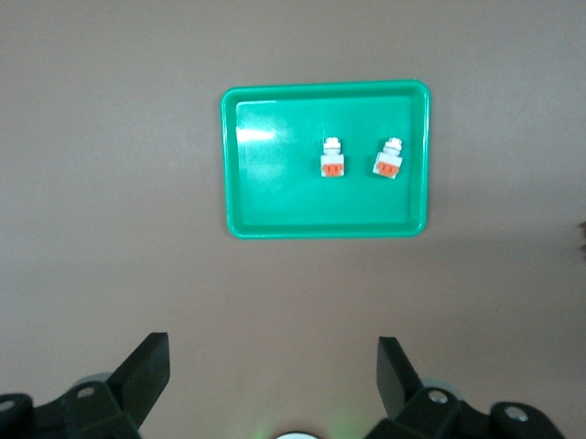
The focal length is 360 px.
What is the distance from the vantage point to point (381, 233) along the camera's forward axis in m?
0.602

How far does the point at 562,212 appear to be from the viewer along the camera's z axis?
0.600 m

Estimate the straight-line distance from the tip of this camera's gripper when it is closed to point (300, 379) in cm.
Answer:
57.5

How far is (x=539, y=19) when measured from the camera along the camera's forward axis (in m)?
0.549

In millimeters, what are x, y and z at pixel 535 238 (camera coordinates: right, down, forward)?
(416, 26, 612)

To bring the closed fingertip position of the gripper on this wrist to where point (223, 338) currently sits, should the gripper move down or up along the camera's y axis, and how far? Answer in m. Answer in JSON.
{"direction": "down", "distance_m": 0.160}

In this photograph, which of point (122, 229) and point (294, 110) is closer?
point (294, 110)

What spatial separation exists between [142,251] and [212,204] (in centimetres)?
16.4

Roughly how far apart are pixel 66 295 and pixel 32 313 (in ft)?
0.275

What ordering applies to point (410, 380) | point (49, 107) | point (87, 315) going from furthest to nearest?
1. point (87, 315)
2. point (49, 107)
3. point (410, 380)

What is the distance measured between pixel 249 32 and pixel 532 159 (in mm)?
514

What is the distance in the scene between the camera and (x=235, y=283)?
65.8cm

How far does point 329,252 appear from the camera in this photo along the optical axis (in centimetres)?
63.7

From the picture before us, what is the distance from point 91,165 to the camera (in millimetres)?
633

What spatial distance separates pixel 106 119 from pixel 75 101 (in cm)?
6.1

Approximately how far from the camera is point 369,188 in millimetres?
612

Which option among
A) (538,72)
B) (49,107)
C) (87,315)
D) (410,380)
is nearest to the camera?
(410,380)

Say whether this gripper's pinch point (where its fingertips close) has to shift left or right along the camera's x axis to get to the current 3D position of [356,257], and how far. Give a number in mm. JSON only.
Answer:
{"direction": "right", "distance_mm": 119}

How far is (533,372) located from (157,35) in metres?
0.902

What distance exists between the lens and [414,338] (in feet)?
2.160

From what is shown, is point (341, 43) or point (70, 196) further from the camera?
point (70, 196)

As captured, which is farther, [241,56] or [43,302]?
[43,302]

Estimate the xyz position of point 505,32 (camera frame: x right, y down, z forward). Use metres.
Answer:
(0.331, -0.302, 0.555)

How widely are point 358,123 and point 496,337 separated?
46.5 centimetres

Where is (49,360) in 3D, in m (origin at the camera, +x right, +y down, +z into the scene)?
(-0.498, 0.278, 0.711)

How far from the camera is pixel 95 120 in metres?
0.618

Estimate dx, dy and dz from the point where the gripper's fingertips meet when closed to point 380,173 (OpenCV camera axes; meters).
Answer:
(0.148, -0.144, 0.412)
